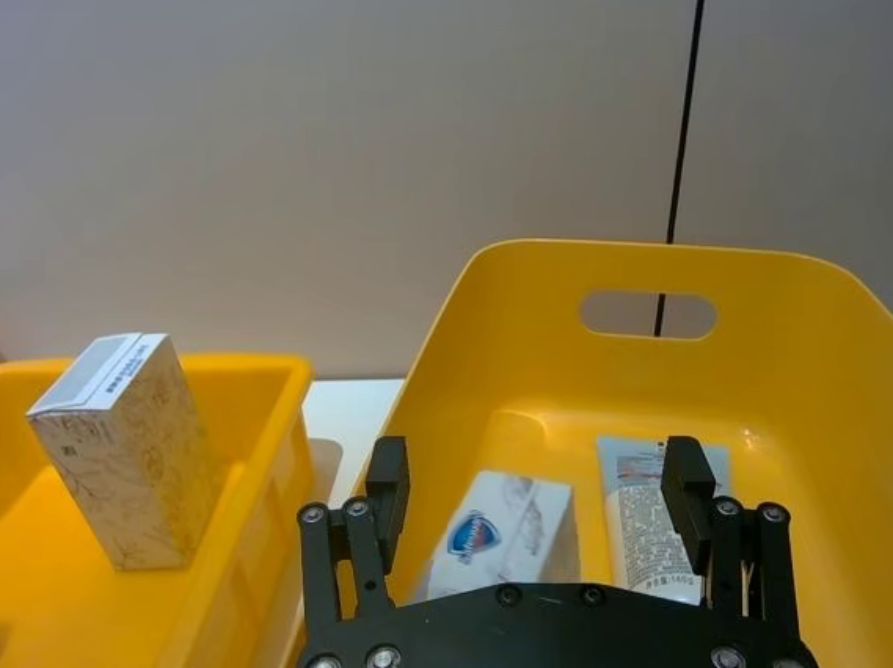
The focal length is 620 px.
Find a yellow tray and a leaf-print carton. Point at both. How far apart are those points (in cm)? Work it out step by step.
Yellow tray: pixel (91, 635), depth ≈ 27.1 cm
Leaf-print carton: pixel (118, 428), depth ≈ 25.1 cm
Offset across the image ≈ 9.9 cm
Depth offset = 27.1 − 25.1 = 2.0 cm
Straight-line distance = √(offset across the image² + depth offset²) = √(9.9² + 2.0²) = 10.1 cm
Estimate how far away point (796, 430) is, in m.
0.353
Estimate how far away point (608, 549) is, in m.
0.308
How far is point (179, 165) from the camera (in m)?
0.364
